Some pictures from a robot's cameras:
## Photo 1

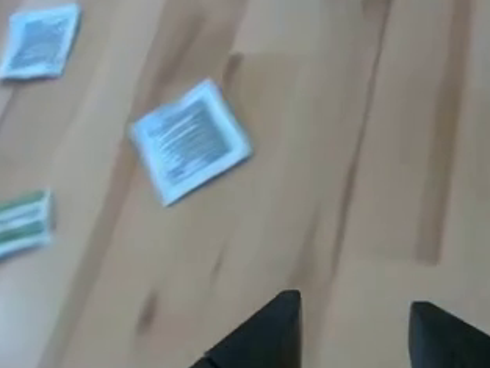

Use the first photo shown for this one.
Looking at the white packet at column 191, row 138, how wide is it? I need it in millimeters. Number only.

53

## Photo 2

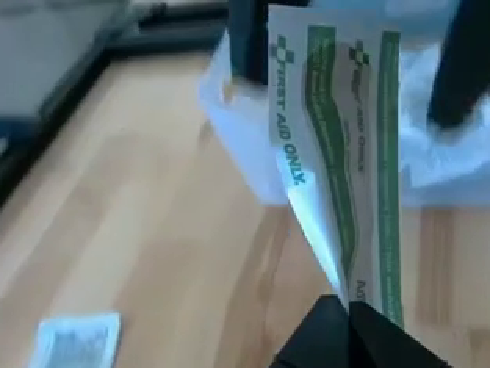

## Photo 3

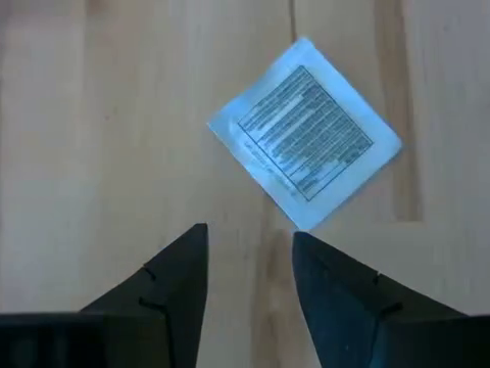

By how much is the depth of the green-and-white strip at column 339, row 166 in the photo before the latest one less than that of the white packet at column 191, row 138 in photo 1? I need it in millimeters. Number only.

168

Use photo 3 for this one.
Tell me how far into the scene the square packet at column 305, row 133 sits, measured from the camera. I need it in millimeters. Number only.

128

